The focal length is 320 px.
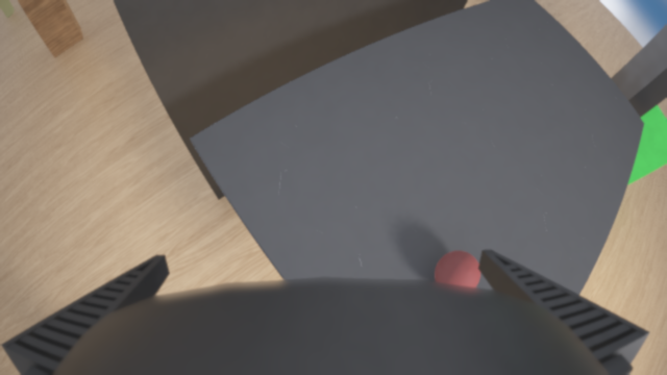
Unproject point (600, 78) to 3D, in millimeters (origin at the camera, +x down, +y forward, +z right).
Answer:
(-308, 627, 755)

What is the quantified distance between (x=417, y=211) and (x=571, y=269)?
298 mm

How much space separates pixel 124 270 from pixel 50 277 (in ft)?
1.16

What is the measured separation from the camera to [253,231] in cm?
36.8

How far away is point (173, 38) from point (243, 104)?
0.28 m

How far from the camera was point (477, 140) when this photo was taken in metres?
0.46

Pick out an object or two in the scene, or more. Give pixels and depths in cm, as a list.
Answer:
- ball (458, 270): 32.6 cm

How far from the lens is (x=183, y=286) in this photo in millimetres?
874

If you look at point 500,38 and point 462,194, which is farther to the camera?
point 500,38

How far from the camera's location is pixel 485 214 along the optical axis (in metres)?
0.42

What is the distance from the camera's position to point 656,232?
1.22 metres

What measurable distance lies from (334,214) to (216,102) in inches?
15.32

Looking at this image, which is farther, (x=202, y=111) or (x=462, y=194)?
(x=202, y=111)

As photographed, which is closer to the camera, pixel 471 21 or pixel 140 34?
pixel 140 34

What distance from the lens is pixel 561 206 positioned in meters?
0.44

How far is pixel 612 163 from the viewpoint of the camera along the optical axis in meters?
0.51

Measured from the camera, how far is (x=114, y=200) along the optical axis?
0.94 meters

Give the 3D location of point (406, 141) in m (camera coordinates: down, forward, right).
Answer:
(-0.067, 0.443, 0.106)
